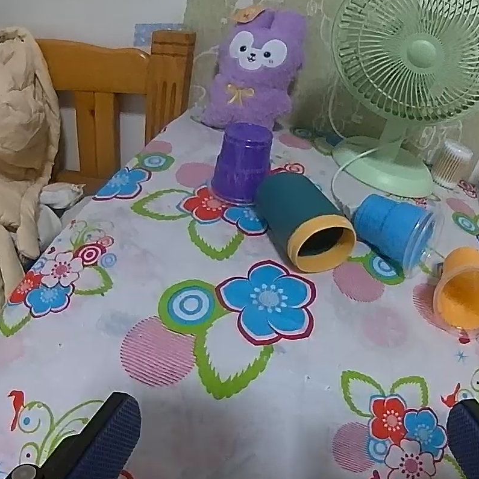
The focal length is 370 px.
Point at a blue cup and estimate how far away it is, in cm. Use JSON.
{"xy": [399, 229], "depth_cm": 35.5}
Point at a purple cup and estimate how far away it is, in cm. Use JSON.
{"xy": [241, 169], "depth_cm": 38.1}
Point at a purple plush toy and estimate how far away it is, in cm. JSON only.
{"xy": [261, 55], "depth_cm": 48.0}
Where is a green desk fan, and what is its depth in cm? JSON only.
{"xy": [419, 44], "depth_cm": 33.8}
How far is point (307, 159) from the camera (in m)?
0.54
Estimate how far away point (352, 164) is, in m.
0.53
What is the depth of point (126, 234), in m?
0.34
